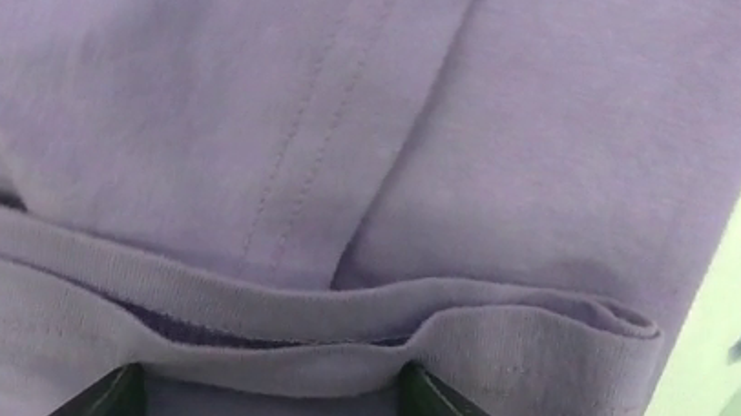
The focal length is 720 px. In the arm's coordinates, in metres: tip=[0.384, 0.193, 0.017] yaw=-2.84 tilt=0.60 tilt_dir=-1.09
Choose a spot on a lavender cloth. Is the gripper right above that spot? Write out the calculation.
Lavender cloth: at (35, 119)
Where the gripper would land: (268, 385)
Gap right in the image ~ -0.044 m
Gap up in the image ~ 0.054 m
Image right, in the arm's axes = (cos(yaw), sin(yaw)) = (cos(-2.84), sin(-2.84)) = (-0.955, -0.297)
Image up, in the arm's axes = (-sin(yaw), cos(yaw)) = (0.297, -0.955)
Move = gap right * image right + gap up * image up = -0.044 * (-0.955, -0.297) + 0.054 * (0.297, -0.955) = (0.058, -0.039) m
Target = tip + move = (0.384, 0.193) + (0.058, -0.039) = (0.442, 0.154) m
Length of the move = sqrt(0.058**2 + (-0.039)**2) = 0.070 m
Lined up (within 0.02 m)? 0.070 >= 0.02, so no
